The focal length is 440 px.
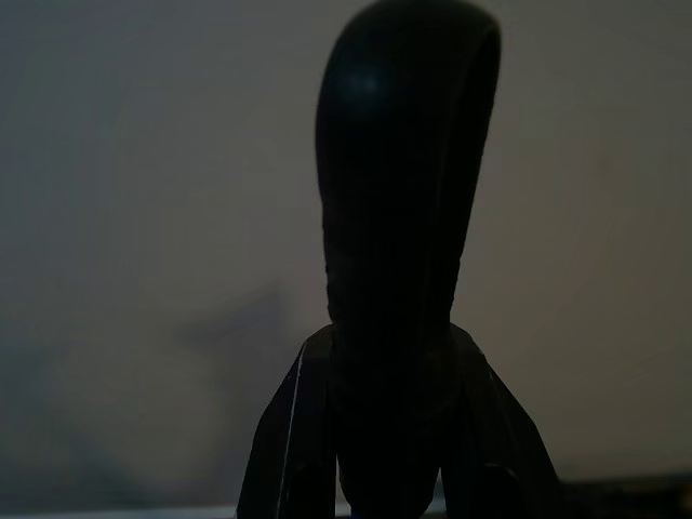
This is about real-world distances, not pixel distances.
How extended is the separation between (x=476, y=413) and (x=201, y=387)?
1.190 feet

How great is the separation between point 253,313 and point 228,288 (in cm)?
2.8

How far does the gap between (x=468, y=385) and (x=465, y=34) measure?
0.177 feet

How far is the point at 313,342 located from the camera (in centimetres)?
8.7

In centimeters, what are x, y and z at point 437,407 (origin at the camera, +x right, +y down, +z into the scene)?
(1.4, 2.4, 6.9)

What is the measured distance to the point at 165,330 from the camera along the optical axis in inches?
13.52

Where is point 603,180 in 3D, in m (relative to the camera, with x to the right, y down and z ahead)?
(0.147, -0.042, 0.250)

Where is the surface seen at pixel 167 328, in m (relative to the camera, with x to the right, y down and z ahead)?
(-0.139, 0.057, 0.342)

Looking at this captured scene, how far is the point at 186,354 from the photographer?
1.181 ft

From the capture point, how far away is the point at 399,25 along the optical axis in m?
0.050

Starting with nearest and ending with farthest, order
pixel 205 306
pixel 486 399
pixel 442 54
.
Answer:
pixel 442 54 < pixel 486 399 < pixel 205 306

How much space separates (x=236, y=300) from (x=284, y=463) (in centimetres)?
26.6

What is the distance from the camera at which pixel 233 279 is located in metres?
0.307

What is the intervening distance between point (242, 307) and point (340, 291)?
0.274 metres

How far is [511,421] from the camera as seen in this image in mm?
69

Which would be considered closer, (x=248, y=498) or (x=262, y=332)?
(x=248, y=498)

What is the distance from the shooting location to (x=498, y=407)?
0.071 metres

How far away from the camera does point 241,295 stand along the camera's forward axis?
316mm

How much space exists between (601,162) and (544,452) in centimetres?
22.5

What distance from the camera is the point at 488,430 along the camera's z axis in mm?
67

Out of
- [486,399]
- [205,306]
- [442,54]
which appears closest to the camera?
[442,54]
